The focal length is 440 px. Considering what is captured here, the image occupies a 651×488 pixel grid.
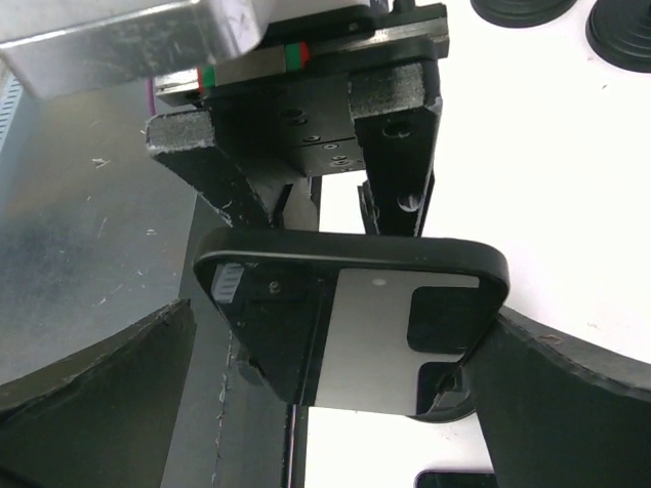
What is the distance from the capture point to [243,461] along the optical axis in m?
0.369

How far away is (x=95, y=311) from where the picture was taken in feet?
1.567

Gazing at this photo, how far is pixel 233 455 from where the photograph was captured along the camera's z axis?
37.3 centimetres

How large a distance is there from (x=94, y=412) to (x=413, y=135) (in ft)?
0.313

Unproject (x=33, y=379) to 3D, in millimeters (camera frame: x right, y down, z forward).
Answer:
(-54, 25, 81)

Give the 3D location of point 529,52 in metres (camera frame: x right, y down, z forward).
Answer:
(0.210, -0.196, 0.453)

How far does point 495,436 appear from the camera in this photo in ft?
0.390

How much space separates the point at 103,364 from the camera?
0.283 feet

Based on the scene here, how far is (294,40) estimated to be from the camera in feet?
0.367

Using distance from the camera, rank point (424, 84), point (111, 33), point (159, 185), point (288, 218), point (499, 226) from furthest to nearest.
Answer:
point (159, 185) > point (499, 226) > point (288, 218) > point (424, 84) > point (111, 33)

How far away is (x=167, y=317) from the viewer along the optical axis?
11.9 cm

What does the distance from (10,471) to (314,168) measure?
116 millimetres

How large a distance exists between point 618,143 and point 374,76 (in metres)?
0.382

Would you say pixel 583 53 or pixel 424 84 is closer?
pixel 424 84

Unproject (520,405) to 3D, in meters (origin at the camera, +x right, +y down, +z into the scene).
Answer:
(0.047, 0.039, 0.107)

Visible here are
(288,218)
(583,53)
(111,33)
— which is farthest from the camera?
(583,53)

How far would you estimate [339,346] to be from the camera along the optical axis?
5.52 inches

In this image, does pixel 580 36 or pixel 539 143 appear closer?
pixel 539 143

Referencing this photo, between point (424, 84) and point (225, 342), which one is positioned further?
point (225, 342)

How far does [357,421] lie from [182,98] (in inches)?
12.20

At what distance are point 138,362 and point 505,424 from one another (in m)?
0.092

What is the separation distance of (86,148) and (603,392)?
2.098 ft

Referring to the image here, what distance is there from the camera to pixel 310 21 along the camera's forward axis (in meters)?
0.110
